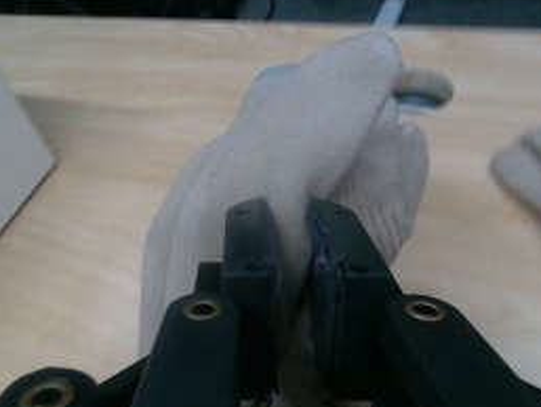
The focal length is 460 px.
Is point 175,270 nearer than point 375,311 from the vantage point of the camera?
No

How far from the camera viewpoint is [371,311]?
0.074 meters

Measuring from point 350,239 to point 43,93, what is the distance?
1.262 ft

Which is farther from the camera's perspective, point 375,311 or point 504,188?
point 504,188

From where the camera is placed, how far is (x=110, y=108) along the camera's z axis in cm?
36.3

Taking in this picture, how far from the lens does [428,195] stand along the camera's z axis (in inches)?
10.79

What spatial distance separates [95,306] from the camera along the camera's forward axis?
245mm

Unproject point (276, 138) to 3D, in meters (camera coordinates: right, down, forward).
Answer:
(0.001, -0.016, 0.116)

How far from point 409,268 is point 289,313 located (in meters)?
0.166

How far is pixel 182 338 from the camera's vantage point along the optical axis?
62 millimetres

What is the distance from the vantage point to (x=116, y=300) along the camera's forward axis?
24.6cm

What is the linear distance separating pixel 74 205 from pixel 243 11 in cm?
159.4

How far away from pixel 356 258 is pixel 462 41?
35.3 centimetres

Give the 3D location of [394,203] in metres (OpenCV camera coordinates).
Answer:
(0.032, 0.000, 0.120)

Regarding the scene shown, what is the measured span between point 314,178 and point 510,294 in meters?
0.170

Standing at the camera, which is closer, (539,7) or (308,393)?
(308,393)

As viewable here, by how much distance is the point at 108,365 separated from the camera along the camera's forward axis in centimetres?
22.2

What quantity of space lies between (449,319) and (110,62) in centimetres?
40.9

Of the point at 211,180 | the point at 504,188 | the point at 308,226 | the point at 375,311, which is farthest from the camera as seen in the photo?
the point at 504,188

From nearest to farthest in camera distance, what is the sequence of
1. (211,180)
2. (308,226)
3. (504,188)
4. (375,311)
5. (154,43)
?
(375,311)
(308,226)
(211,180)
(504,188)
(154,43)

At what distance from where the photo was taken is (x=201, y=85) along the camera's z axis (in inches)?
14.65

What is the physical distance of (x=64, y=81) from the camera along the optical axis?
1.308 ft

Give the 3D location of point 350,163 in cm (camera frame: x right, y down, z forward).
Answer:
(1.9, -0.9, 11.1)
